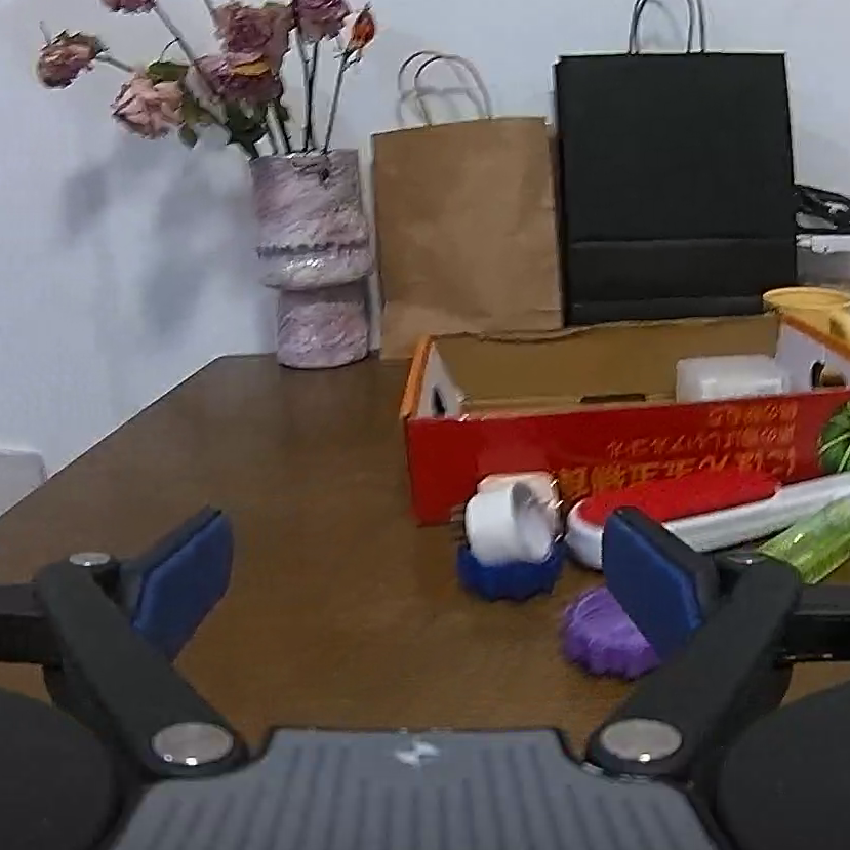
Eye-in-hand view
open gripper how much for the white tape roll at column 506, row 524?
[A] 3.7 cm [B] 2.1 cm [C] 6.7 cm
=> A
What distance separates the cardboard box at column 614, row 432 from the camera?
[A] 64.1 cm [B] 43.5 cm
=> B
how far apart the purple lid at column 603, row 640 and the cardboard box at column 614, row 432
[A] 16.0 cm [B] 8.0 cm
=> A
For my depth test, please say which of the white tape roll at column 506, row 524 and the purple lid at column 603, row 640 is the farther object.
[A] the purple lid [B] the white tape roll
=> B
